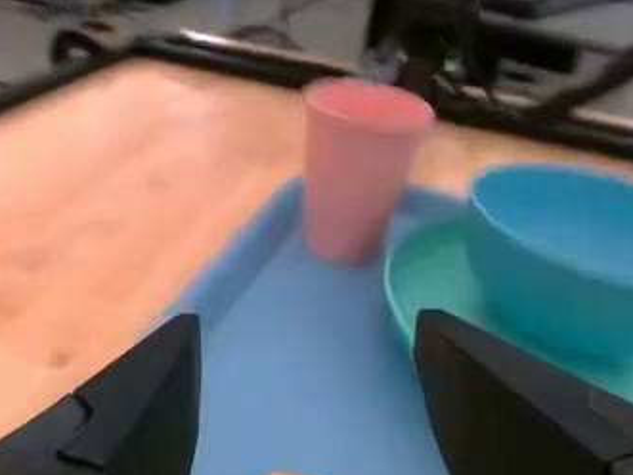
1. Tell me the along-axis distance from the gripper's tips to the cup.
Around 11.3 inches to go.
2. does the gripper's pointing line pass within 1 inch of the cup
no
